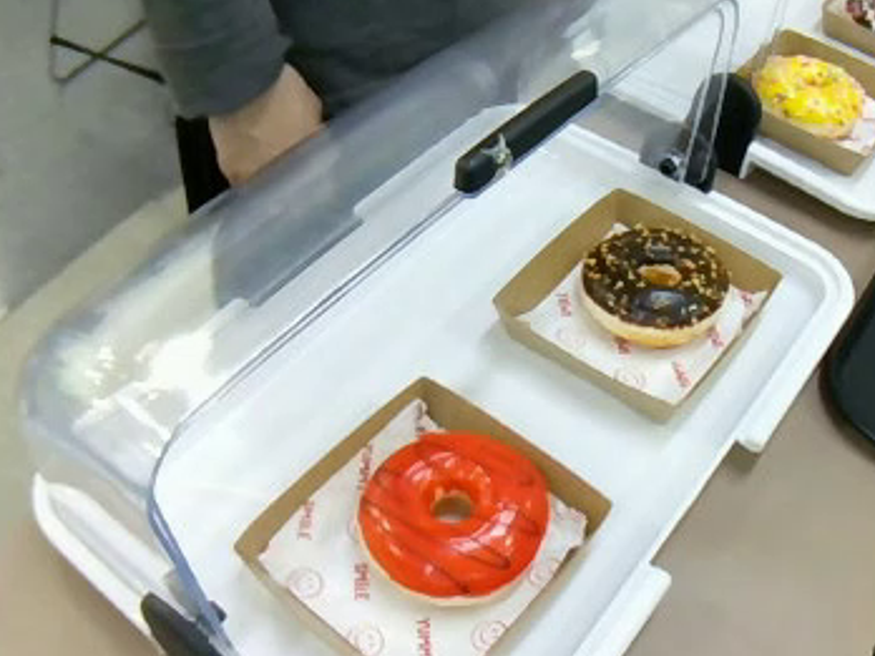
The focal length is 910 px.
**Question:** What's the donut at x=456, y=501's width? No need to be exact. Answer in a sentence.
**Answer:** The span of the donut at x=456, y=501 from edge to edge is 9 centimetres.

